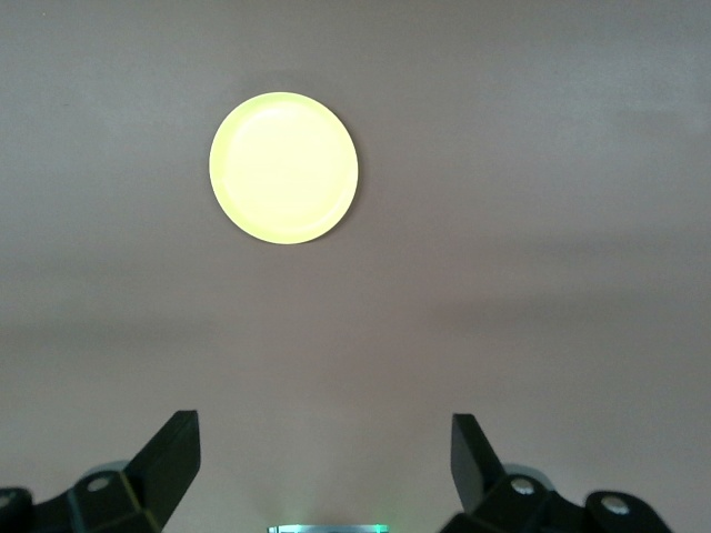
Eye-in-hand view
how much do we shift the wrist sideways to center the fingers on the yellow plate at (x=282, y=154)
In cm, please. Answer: 8.1 left
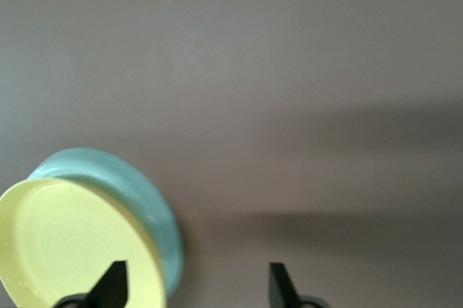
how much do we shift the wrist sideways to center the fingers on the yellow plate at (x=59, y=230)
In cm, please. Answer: 14.4 left
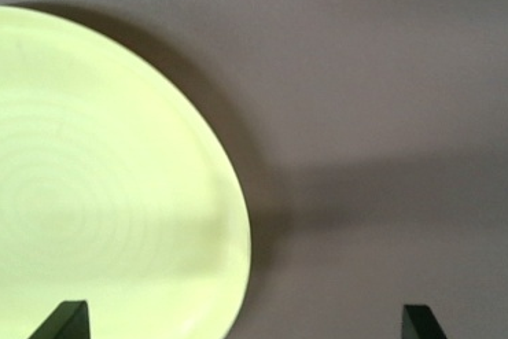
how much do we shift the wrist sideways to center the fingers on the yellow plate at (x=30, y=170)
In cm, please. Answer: 9.5 left
